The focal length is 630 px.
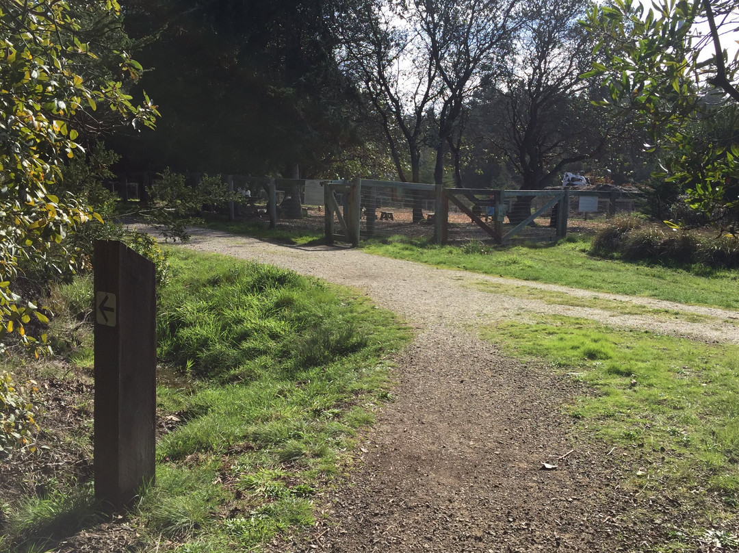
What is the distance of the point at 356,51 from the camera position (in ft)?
83.8

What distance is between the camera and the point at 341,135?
23.5 meters

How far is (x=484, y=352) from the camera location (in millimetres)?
6434

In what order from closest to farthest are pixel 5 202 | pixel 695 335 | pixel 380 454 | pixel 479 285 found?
1. pixel 5 202
2. pixel 380 454
3. pixel 695 335
4. pixel 479 285

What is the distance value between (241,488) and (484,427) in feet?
6.08

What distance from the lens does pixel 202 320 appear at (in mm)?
8820

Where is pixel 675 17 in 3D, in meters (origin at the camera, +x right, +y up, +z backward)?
(1.62, 1.37, -3.30)

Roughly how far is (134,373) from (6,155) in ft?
4.56

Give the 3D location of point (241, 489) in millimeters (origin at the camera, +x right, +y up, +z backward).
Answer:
(-797, -1320, -3893)

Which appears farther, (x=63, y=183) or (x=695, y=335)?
(x=695, y=335)

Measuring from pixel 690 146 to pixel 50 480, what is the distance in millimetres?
4308

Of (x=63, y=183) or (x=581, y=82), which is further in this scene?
(x=581, y=82)

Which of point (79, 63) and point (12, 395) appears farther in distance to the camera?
point (79, 63)

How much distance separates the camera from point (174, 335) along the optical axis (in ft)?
28.1

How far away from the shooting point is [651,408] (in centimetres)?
475

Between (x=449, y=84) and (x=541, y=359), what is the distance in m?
21.8

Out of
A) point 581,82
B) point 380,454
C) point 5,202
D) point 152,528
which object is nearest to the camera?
point 5,202

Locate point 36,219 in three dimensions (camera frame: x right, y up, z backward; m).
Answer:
(-1.61, 0.28, -3.02)

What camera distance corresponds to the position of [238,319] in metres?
8.67

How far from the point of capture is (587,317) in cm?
786

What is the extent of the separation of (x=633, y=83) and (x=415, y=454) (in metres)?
2.72

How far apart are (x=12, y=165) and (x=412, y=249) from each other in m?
12.5

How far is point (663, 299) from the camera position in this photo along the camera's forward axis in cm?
967
